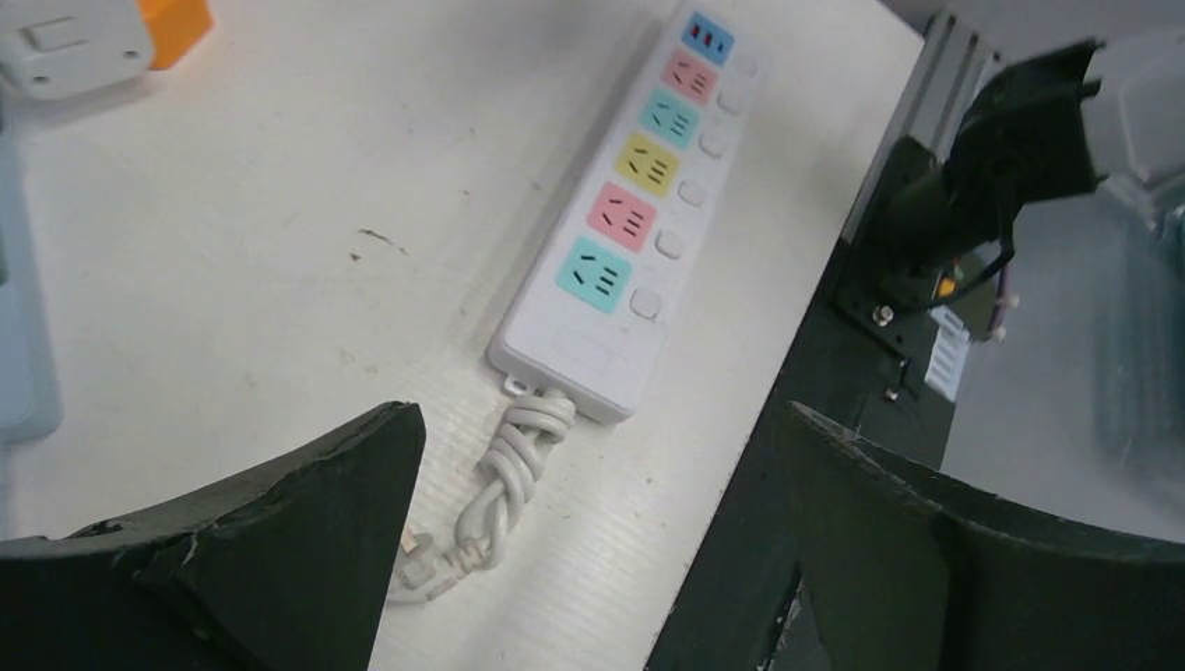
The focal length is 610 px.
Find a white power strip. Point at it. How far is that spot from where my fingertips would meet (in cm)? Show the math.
Where the fingertips would meet: pixel (595, 418), depth ≈ 14.9 cm
White power strip: pixel (582, 334), depth ≈ 31.2 cm
Forward = object depth - fingertip depth = 31.2 - 14.9 = 16.3 cm
Right of the fingertips ≈ -0.9 cm
Down from the fingertips ≈ -2.2 cm
Straight-line distance = √(forward² + right² + down²) = √(16.3² + (-0.9)² + (-2.2)²) = 16.5 cm
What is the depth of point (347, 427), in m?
0.124
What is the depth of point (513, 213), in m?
0.352
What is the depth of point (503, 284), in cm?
33.4
